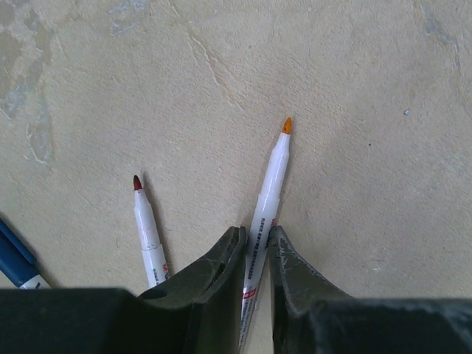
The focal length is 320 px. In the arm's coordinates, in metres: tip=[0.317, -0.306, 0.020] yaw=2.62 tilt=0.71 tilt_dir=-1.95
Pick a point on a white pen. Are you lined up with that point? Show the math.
White pen: at (264, 215)
Where the gripper would land if lowered straight down: (259, 230)
Error right in the image ≈ 0.003 m
Error up in the image ≈ 0.007 m
Image right, in the arm's axes = (cos(yaw), sin(yaw)) = (cos(2.62), sin(2.62)) = (-0.867, 0.498)
Image up, in the arm's axes = (-sin(yaw), cos(yaw)) = (-0.498, -0.867)
Move = error right * image right + error up * image up = 0.003 * (-0.867, 0.498) + 0.007 * (-0.498, -0.867) = (-0.006, -0.005) m
Target = tip + move = (0.317, -0.306) + (-0.006, -0.005) = (0.311, -0.311) m
Distance to move = sqrt((-0.006)^2 + (-0.005)^2) = 0.008 m
Lined up (within 0.02 m)? 0.008 < 0.02, so yes
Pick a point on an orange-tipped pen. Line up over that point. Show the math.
Orange-tipped pen: at (288, 121)
Where the gripper would land if lowered straight down: (259, 230)
Error right in the image ≈ 0.013 m
Error up in the image ≈ 0.051 m
Image right, in the arm's axes = (cos(yaw), sin(yaw)) = (cos(2.62), sin(2.62)) = (-0.867, 0.498)
Image up, in the arm's axes = (-sin(yaw), cos(yaw)) = (-0.498, -0.867)
Move = error right * image right + error up * image up = 0.013 * (-0.867, 0.498) + 0.051 * (-0.498, -0.867) = (-0.037, -0.038) m
Target = tip + move = (0.317, -0.306) + (-0.037, -0.038) = (0.280, -0.344) m
Distance to move = sqrt((-0.037)^2 + (-0.038)^2) = 0.053 m
Lined up before moving (within 0.02 m)? 0.053 >= 0.02, so no
